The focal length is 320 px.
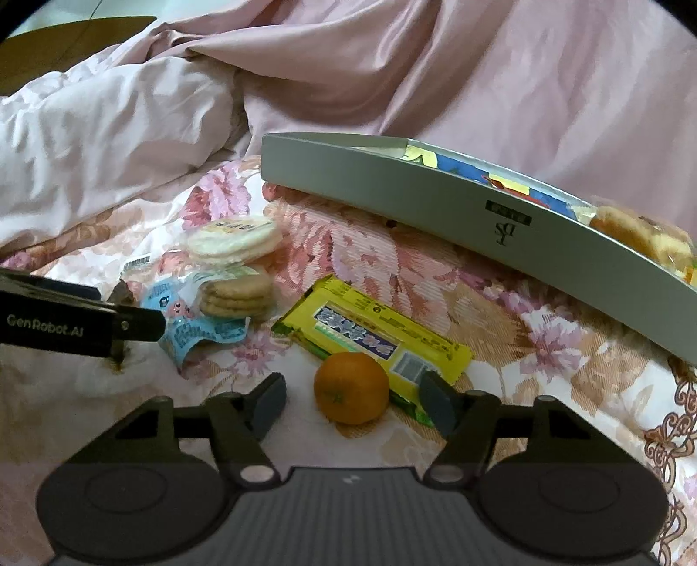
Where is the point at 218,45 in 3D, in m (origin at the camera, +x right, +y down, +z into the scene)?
(-0.155, -0.295, 0.258)

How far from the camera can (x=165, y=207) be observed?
1.056ft

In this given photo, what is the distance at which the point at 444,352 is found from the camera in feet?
0.581

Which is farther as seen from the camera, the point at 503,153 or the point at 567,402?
the point at 503,153

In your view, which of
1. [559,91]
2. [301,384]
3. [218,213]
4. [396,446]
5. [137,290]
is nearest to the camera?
[396,446]

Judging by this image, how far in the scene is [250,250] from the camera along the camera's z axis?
0.206 m

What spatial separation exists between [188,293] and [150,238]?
0.433ft

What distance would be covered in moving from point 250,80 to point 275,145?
0.225 m

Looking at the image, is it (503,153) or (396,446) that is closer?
(396,446)

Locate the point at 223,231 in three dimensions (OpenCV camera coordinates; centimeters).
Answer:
(-9.5, -5.2, 21.9)

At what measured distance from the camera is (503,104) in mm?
378

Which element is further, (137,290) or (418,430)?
(137,290)

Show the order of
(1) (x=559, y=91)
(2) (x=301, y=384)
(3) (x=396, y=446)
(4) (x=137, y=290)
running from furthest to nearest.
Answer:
(1) (x=559, y=91) → (4) (x=137, y=290) → (2) (x=301, y=384) → (3) (x=396, y=446)

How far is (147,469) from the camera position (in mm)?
49

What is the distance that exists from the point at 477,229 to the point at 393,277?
0.068 m

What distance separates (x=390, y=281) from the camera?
206mm

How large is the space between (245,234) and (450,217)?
13.4 centimetres

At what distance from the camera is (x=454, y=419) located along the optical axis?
92 mm

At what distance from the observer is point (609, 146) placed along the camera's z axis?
0.298 m

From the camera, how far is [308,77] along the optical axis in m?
0.329

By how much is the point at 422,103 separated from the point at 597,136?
0.264 m

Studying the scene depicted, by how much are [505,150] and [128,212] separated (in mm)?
504

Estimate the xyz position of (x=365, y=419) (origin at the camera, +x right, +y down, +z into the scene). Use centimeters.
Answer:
(0.6, 5.5, 14.4)
